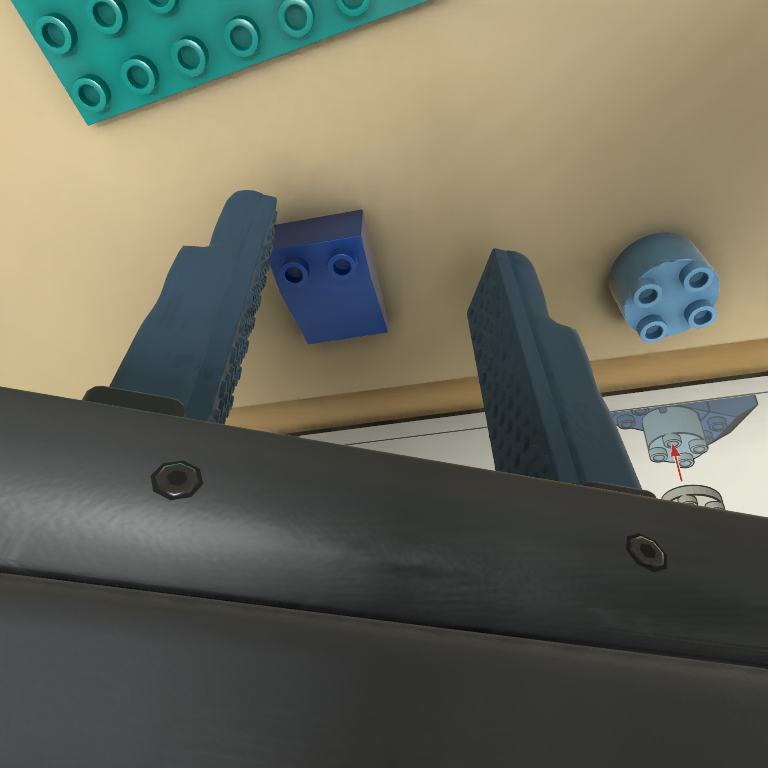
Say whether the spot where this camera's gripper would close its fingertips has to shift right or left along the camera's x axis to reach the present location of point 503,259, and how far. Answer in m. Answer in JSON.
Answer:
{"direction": "right", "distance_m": 0.029}

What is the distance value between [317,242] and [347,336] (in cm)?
4.7

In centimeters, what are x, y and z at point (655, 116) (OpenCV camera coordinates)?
(8.3, -8.2, 18.8)

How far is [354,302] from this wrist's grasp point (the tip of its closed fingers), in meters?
0.07

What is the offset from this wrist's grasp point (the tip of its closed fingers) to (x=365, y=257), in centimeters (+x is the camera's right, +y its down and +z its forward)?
(-0.5, -1.0, 4.9)

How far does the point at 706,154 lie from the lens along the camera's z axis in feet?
0.64

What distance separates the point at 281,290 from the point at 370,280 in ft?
0.10

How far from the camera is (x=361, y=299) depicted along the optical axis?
0.701 ft

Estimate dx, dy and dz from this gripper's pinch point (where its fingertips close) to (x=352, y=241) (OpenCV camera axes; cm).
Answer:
(-0.9, -1.5, 4.5)

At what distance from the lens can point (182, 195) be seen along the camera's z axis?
8.08 inches

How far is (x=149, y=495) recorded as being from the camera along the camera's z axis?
5.7 centimetres

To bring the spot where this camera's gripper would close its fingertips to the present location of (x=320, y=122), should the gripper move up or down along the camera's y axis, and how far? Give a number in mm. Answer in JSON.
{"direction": "up", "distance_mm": 50}

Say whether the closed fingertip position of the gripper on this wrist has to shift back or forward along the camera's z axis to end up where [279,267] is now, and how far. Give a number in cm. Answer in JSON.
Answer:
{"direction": "forward", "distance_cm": 5.2}

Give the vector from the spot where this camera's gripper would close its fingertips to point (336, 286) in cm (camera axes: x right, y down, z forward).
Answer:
(-1.5, -0.2, 5.7)

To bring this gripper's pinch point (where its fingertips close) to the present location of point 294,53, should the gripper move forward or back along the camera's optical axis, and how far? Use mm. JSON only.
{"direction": "forward", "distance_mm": 28}

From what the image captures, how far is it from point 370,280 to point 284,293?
3.0cm

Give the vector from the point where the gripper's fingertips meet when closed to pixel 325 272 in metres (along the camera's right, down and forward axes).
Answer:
(-0.018, -0.006, 0.053)

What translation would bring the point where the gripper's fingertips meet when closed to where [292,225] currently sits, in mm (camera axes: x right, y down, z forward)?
(-30, -23, 59)

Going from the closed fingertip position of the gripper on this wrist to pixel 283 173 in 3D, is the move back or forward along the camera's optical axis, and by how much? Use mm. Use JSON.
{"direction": "forward", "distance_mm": 51}

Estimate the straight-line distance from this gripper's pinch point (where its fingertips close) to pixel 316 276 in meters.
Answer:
0.06
